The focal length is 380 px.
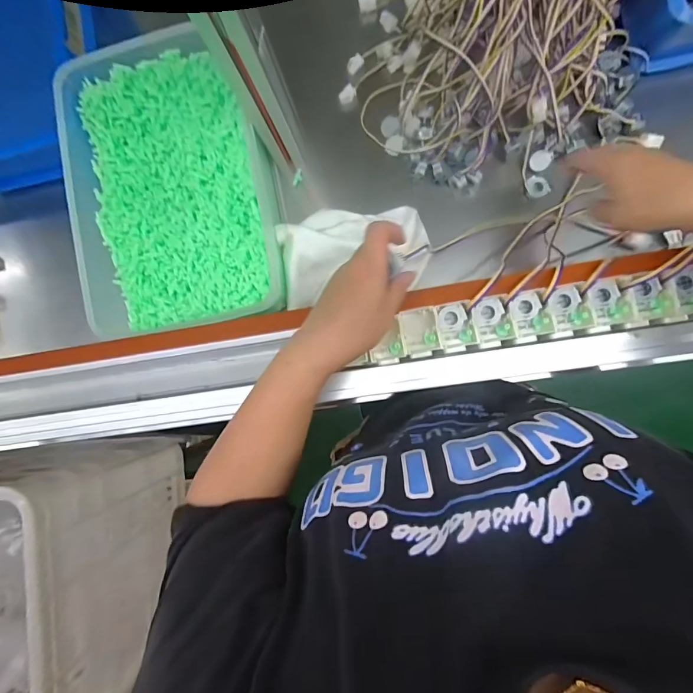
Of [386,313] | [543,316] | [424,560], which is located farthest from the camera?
[543,316]

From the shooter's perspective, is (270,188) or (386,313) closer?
(386,313)

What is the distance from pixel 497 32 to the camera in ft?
1.303

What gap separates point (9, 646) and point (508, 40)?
992 mm

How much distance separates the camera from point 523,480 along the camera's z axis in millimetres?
227

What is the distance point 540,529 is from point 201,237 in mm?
490

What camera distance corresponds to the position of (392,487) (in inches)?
9.71

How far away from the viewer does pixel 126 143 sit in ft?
1.712

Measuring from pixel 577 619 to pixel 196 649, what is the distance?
0.179 m

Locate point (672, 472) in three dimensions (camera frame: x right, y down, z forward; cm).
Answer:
(17.8, 6.9, 20.6)

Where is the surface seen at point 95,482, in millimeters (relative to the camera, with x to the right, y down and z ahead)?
(-351, 190, 527)

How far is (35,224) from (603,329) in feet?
3.054

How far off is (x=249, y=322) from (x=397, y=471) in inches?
19.88

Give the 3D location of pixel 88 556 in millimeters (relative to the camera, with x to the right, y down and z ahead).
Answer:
(-345, 280, 504)

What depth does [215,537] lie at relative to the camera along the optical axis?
25.6 cm

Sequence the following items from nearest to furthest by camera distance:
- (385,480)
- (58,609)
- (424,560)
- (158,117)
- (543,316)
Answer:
1. (424,560)
2. (385,480)
3. (543,316)
4. (58,609)
5. (158,117)

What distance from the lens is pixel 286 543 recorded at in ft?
0.814

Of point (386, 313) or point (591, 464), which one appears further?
point (386, 313)

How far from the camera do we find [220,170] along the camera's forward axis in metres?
0.497

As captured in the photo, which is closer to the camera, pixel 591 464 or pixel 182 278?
pixel 591 464

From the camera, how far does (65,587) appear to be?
0.464 metres

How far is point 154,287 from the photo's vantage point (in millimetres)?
524

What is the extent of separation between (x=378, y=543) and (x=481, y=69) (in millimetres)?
486
